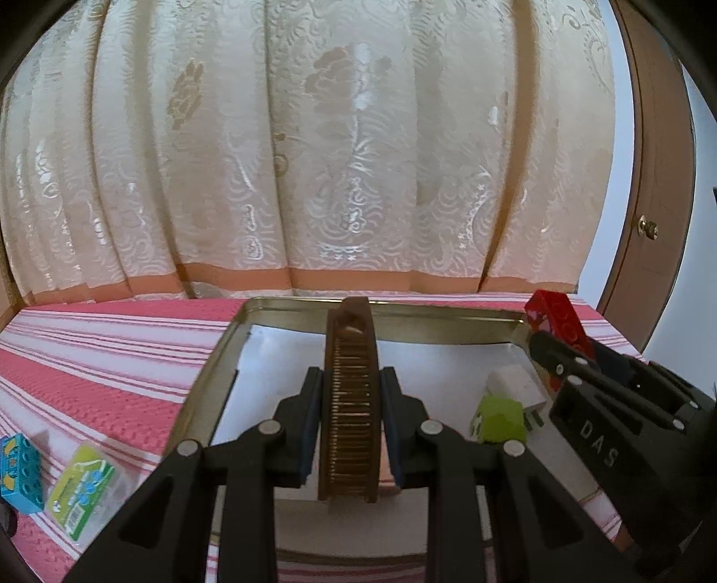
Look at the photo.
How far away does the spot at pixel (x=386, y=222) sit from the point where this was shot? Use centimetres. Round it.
31 centimeters
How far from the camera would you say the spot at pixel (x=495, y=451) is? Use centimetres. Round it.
7 centimeters
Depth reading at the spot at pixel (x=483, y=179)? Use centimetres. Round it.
28 centimeters
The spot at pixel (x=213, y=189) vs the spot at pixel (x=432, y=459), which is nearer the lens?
the spot at pixel (x=432, y=459)
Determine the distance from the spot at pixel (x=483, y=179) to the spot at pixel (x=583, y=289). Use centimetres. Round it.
38 centimeters
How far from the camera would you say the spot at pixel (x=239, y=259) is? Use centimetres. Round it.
31 centimeters
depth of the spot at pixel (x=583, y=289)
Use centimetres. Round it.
42 centimeters
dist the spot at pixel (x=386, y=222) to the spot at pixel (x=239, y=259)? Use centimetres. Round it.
18 centimeters
